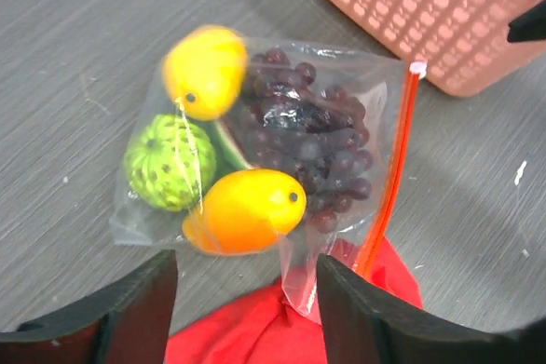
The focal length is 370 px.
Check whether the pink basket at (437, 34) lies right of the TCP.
yes

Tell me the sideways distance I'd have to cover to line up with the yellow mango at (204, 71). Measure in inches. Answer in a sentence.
Relative to the jaws, the side-to-side position of the yellow mango at (204, 71) is 1.3 inches to the left.

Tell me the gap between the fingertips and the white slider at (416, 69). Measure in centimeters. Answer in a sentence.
The separation between the fingertips and the white slider at (416, 69) measures 28.9 centimeters.

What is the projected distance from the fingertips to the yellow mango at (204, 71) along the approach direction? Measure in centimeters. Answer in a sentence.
Ignoring sideways offset, the yellow mango at (204, 71) is ahead of the fingertips along the gripper's axis by 17.9 centimeters.

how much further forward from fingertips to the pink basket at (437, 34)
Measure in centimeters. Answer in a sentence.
The approach depth from the fingertips to the pink basket at (437, 34) is about 28.6 centimeters.

